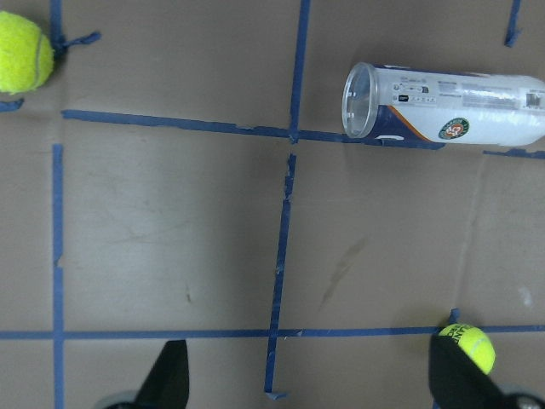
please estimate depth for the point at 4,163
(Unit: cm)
39.0 centimeters
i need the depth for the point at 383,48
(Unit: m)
0.433 meters
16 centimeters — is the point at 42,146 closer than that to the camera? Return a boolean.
False
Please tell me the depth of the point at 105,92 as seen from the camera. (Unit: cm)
39.3 centimeters
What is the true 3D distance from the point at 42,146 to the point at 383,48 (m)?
0.372 meters
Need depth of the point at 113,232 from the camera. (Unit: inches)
16.6 inches
